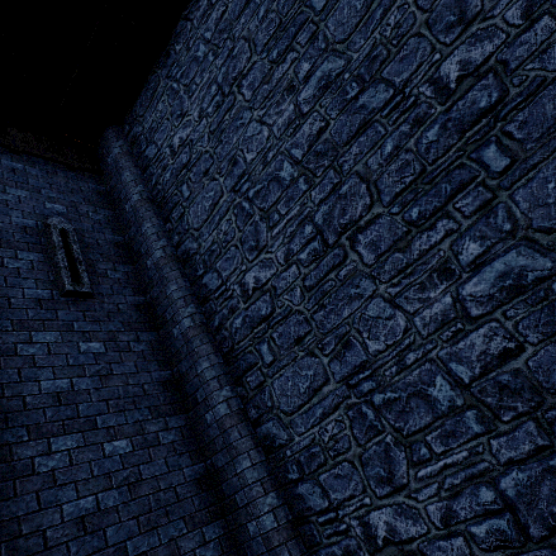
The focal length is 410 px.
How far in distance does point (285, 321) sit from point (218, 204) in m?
2.38

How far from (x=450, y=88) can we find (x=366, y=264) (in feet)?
6.71

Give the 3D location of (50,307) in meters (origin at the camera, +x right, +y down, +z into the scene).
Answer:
(-3.37, 0.43, 5.61)

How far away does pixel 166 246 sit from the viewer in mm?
7166

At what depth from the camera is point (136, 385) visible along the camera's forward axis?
5790 millimetres

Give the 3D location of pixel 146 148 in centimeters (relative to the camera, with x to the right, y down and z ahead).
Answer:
(-279, -272, 826)

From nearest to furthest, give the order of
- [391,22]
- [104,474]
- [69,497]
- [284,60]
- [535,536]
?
[535,536]
[69,497]
[104,474]
[391,22]
[284,60]

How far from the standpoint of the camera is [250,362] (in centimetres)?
591

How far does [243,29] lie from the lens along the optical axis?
6698mm

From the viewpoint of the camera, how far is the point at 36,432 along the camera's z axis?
14.5ft

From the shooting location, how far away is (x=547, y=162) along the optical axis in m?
3.96

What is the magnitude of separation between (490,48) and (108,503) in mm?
6393

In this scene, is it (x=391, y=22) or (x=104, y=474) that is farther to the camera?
(x=391, y=22)

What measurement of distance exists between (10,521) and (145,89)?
318 inches

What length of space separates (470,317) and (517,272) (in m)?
0.57

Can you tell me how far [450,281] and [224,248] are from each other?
339cm

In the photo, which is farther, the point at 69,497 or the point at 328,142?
the point at 328,142

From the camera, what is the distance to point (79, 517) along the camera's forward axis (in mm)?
4200

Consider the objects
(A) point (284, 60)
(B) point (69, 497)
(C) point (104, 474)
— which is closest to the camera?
(B) point (69, 497)

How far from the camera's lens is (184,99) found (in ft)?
24.8

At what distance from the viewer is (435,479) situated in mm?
4254

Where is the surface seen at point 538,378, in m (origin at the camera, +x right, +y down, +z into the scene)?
(2.25, 0.88, 3.84)
